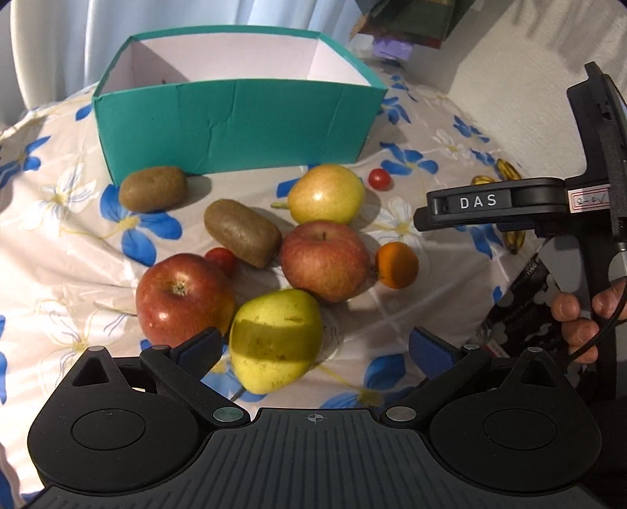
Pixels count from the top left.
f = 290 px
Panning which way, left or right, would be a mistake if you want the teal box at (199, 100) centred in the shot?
Right
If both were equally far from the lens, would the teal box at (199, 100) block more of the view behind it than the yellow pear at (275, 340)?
Yes
